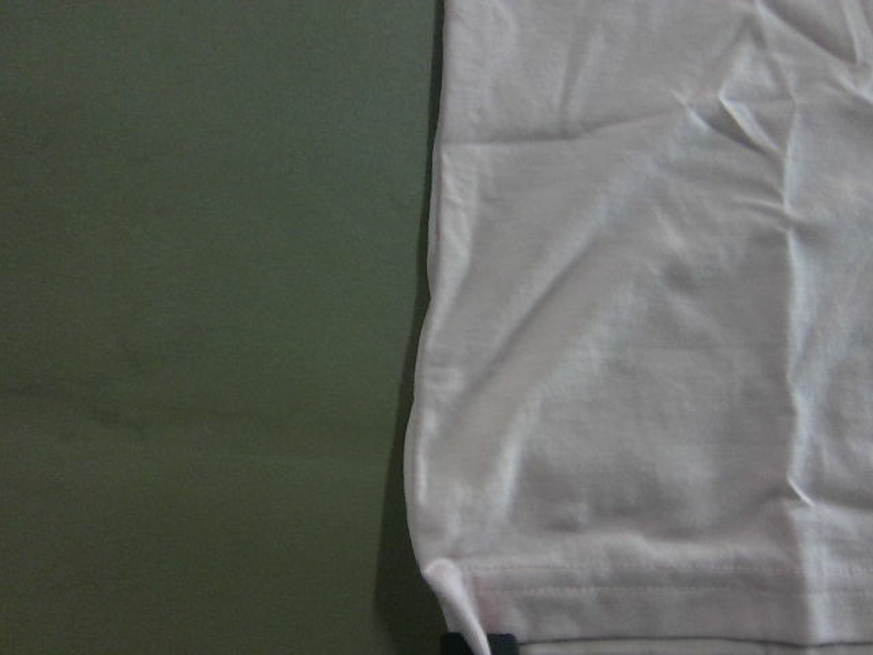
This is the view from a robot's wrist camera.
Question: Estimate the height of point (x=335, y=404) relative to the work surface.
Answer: It's 0.0 centimetres up.

